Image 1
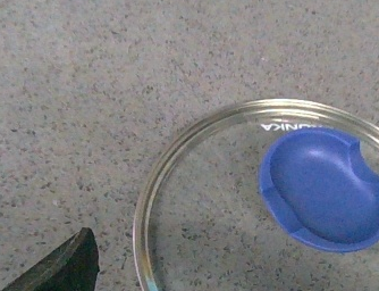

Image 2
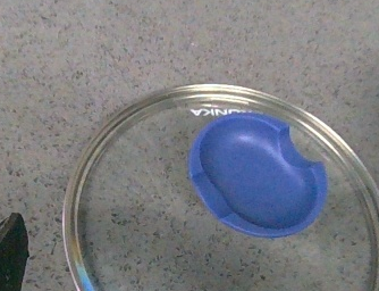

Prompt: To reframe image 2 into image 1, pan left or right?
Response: Left.

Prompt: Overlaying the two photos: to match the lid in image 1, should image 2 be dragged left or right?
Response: Right.

